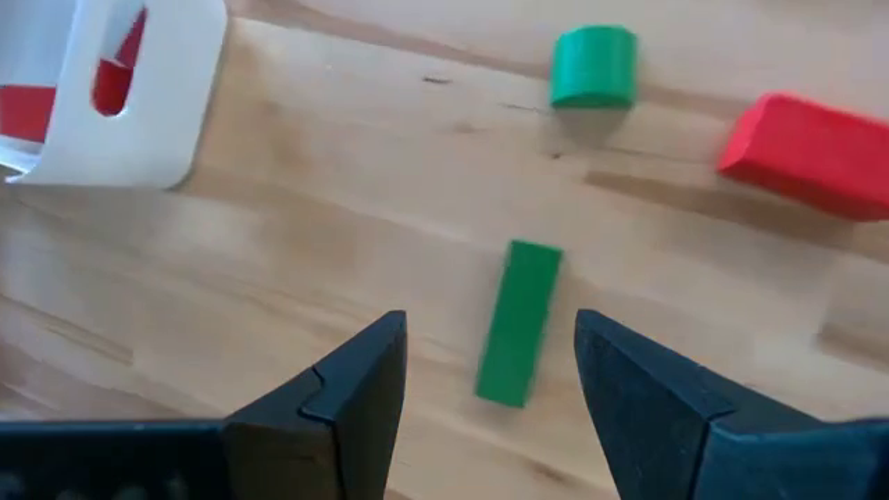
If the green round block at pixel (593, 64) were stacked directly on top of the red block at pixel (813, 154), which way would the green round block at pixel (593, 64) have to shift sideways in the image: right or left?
Right.
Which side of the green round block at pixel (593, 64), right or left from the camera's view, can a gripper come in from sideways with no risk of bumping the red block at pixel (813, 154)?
Left.
